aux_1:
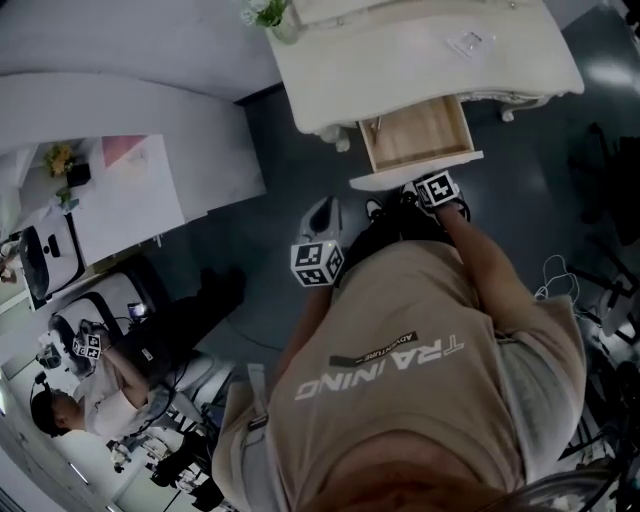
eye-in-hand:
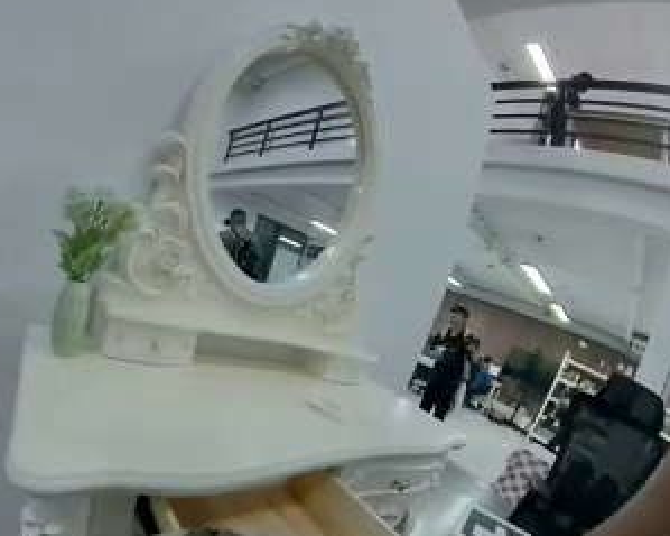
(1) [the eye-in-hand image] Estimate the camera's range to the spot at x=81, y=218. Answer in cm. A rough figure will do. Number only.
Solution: 42
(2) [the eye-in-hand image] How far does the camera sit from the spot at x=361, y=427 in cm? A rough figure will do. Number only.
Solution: 64
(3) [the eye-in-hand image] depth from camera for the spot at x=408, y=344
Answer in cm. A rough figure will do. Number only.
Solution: 141
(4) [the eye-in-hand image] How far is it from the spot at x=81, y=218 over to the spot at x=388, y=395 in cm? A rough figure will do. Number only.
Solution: 91
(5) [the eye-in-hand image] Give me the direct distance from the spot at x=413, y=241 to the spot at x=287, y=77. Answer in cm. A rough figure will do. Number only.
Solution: 69
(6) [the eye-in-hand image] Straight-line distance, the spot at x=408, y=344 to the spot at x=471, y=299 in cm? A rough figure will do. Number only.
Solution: 514
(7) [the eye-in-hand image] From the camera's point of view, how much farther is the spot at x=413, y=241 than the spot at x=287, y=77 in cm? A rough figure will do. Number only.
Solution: 44
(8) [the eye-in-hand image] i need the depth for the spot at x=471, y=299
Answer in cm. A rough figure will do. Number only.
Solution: 612
